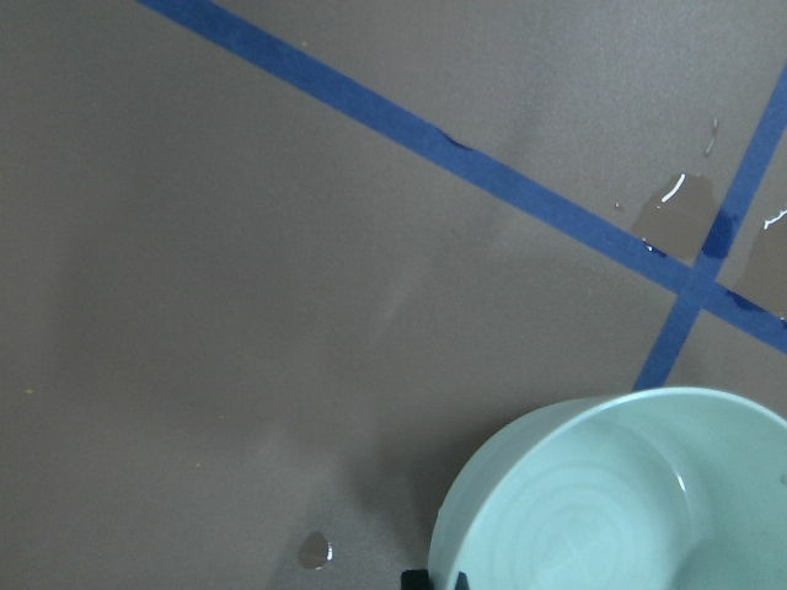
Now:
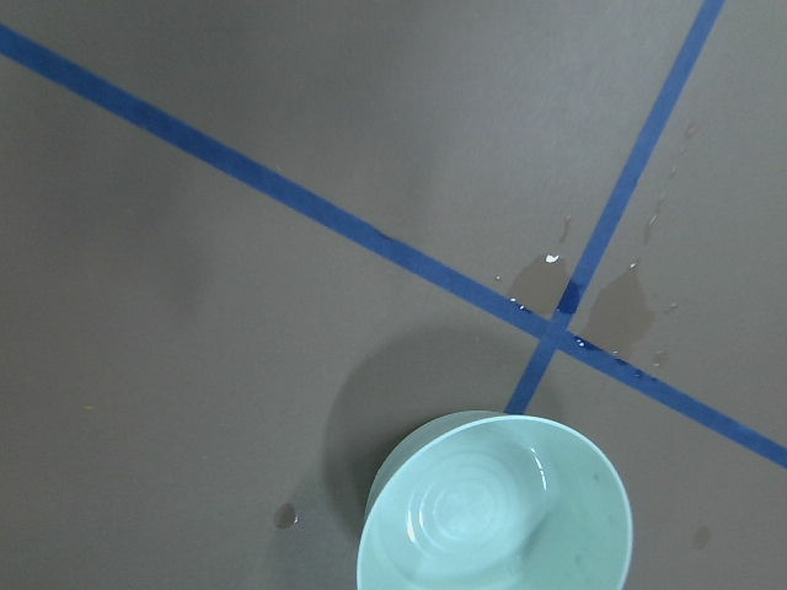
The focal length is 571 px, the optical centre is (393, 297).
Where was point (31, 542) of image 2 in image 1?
out of view
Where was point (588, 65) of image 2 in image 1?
out of view
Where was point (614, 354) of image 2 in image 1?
[781, 317]
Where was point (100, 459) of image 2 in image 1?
out of view
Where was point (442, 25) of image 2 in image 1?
out of view
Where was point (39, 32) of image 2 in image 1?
out of view
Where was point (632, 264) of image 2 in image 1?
out of view
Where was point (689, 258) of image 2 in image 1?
out of view
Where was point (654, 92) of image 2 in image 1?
out of view
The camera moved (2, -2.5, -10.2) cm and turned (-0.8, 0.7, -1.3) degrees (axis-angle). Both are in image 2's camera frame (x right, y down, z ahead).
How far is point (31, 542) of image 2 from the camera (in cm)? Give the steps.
Same point in image 1: out of view, so can't triangulate
Estimated depth ~ 26.9 cm
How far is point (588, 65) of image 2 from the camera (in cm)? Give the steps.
Same point in image 1: out of view, so can't triangulate
Estimated depth ~ 29.5 cm
